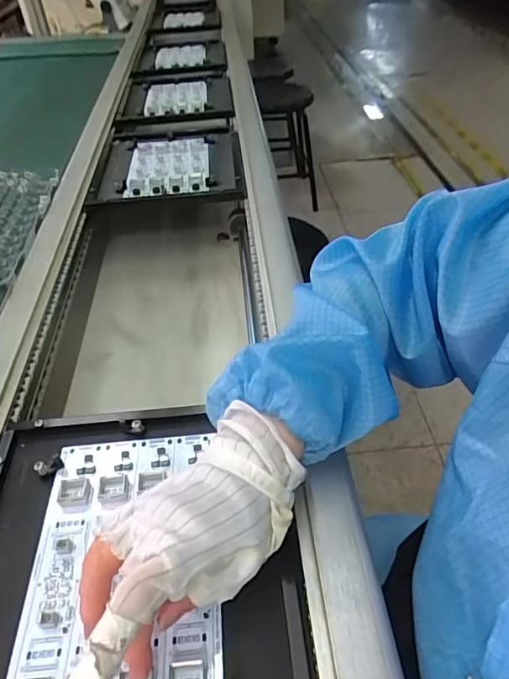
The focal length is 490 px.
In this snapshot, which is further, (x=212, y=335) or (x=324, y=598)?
(x=212, y=335)

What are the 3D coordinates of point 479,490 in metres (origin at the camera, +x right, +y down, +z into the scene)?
(0.132, 0.089, 0.290)

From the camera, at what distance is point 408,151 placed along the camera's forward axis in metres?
2.644

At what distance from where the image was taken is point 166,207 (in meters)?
0.740

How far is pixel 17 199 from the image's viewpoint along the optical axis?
69.3 centimetres

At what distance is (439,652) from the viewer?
0.323m

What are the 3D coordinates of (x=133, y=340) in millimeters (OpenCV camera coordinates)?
(-165, 2, 667)

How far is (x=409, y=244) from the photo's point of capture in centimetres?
37.0

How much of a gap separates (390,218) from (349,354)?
247.4 cm

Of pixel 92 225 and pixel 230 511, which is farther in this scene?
pixel 92 225

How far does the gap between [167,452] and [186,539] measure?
5.68 inches

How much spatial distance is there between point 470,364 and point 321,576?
0.174 metres

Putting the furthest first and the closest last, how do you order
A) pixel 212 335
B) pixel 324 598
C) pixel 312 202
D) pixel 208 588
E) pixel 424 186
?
pixel 424 186, pixel 312 202, pixel 212 335, pixel 324 598, pixel 208 588

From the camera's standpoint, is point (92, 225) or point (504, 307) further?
point (92, 225)

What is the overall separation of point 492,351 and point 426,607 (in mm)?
183

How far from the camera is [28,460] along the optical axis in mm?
402

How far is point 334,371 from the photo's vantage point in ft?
1.143

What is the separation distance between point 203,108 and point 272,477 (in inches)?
36.40

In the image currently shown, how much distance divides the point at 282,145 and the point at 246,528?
8.541ft

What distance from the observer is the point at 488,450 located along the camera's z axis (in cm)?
29.5

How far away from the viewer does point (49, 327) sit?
54.7 centimetres

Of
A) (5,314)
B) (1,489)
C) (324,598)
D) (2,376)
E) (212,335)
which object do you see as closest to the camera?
(324,598)

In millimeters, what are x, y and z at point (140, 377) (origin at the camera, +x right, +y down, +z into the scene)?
(-152, 51, 658)
